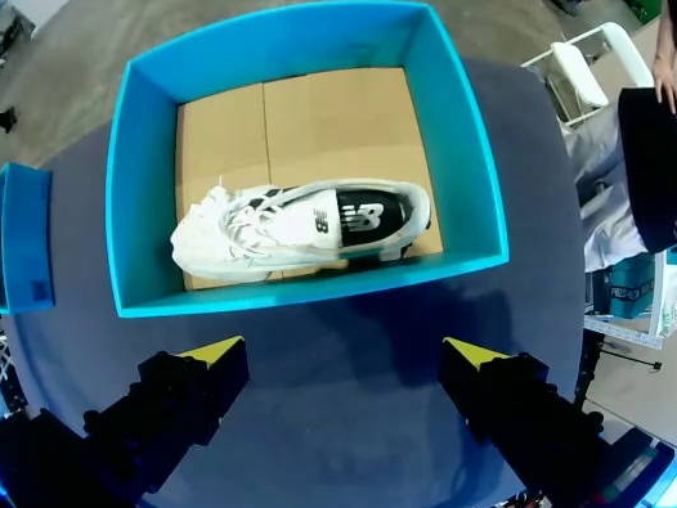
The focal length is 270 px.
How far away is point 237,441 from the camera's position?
13.46 inches

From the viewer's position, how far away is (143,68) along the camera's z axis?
0.210 metres

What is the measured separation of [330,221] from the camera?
233 millimetres

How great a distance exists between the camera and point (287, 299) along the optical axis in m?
0.199

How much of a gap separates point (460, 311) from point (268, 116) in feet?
1.250

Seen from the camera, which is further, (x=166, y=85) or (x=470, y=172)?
(x=166, y=85)

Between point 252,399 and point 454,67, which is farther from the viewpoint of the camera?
point 252,399

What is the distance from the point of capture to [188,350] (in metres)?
0.338

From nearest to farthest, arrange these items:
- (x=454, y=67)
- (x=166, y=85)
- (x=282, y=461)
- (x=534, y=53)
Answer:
(x=454, y=67)
(x=166, y=85)
(x=282, y=461)
(x=534, y=53)

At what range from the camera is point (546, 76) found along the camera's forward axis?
1.125 metres

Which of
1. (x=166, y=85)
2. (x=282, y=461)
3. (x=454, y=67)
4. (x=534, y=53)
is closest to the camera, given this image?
(x=454, y=67)

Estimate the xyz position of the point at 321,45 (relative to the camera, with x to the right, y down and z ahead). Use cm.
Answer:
(-2.4, -26.4, 27.0)

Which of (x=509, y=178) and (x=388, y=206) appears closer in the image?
(x=388, y=206)

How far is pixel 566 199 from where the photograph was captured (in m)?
0.349

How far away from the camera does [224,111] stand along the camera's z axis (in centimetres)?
32.8

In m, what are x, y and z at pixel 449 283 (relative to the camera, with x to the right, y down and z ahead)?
(0.151, 0.041, 0.345)

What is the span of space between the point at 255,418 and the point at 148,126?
1.430 ft

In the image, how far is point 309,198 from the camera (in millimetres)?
243

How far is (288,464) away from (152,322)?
317 millimetres

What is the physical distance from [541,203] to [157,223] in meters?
0.564

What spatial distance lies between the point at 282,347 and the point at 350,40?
1.352 ft

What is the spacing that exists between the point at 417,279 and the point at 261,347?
240mm

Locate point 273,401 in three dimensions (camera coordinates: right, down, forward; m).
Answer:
(-0.094, 0.214, 0.342)
